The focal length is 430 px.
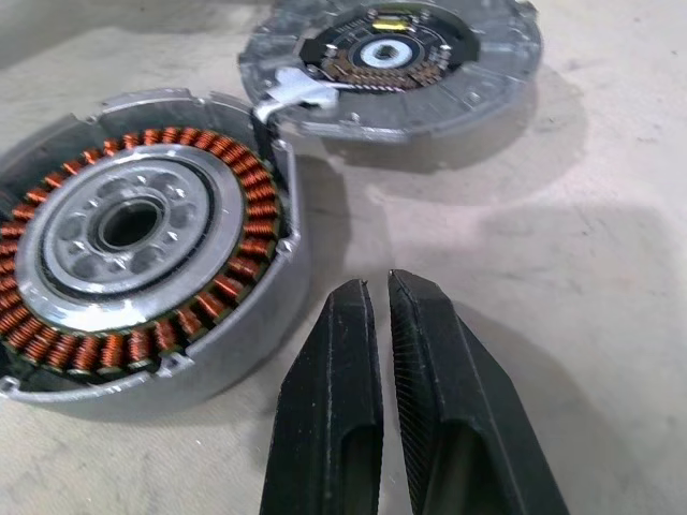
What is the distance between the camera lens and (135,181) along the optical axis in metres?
0.116

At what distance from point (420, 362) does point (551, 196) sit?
0.283ft

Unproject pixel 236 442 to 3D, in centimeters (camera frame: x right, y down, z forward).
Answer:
(-2.4, 4.3, 9.9)

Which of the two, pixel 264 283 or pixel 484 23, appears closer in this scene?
pixel 264 283

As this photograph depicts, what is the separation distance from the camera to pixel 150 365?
0.089 metres

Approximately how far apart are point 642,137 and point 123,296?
0.160m

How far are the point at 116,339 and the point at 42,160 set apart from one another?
6.9cm

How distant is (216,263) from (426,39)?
3.81 inches

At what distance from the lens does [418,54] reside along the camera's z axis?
12.9 cm

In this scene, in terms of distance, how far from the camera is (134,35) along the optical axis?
199 millimetres

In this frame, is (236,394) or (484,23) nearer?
(236,394)

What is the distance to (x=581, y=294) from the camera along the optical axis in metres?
0.110

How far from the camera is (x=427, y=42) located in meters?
0.132

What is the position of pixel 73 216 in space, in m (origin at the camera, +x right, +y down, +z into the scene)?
(-0.069, -0.011, 0.110)

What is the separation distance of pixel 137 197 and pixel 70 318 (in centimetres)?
3.6

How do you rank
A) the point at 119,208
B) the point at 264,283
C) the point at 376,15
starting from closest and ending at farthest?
1. the point at 264,283
2. the point at 119,208
3. the point at 376,15

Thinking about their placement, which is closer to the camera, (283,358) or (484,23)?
(283,358)

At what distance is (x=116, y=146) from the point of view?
128 mm

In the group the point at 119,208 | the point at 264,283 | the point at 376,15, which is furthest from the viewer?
the point at 376,15

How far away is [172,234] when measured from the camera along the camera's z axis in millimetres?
104

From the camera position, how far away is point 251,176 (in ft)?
0.379

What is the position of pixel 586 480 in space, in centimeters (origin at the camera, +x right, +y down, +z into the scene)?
(5.3, 4.7, 8.9)

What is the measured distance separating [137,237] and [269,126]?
4.6 cm
